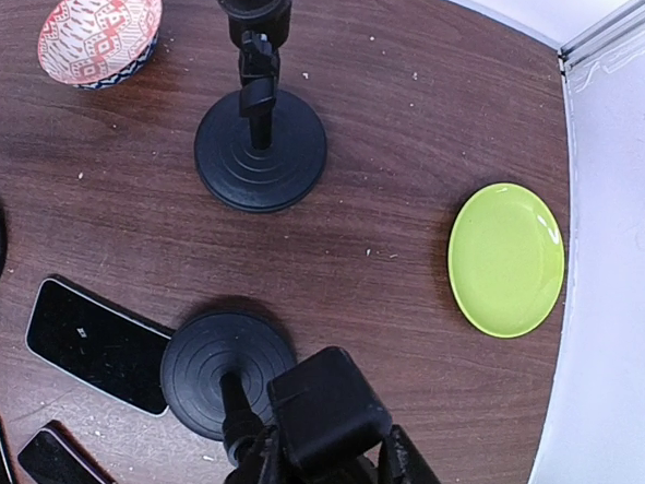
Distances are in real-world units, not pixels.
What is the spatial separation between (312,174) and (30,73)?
0.317m

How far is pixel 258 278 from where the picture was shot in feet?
0.987

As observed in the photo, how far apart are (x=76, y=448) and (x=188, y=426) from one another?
0.417 ft

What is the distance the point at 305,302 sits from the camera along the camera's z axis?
0.307 m

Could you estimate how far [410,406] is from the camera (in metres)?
0.316

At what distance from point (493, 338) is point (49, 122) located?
1.591ft

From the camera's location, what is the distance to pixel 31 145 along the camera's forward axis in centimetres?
26.9

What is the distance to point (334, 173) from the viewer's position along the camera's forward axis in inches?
12.60

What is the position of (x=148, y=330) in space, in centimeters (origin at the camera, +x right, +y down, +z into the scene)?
(-14.2, 7.2, 27.5)

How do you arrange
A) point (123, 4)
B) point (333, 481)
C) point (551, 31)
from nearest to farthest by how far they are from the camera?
point (333, 481) < point (123, 4) < point (551, 31)

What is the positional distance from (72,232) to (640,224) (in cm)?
59.0

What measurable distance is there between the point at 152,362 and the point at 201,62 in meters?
0.268

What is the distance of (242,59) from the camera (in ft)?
0.515

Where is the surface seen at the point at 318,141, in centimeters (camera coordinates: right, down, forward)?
(-0.4, -8.4, 30.3)

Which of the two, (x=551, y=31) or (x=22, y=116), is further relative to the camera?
(x=551, y=31)

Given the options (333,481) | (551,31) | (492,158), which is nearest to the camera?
(333,481)

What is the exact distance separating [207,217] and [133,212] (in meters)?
0.066

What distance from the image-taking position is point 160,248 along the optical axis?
288mm

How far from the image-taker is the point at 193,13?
0.308m

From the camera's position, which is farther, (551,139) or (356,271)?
(551,139)

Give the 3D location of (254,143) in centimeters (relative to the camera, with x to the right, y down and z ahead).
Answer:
(-5.2, -7.6, 27.7)

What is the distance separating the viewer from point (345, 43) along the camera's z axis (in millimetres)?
334

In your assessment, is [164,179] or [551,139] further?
[551,139]
